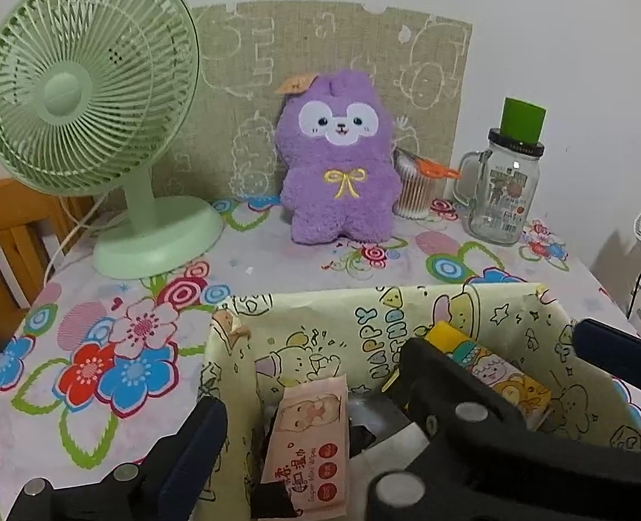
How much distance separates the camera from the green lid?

33.5 centimetres

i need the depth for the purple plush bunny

36.8 centimetres

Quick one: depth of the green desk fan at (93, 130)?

22.6 centimetres

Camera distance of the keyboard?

I can't find the keyboard in this picture.

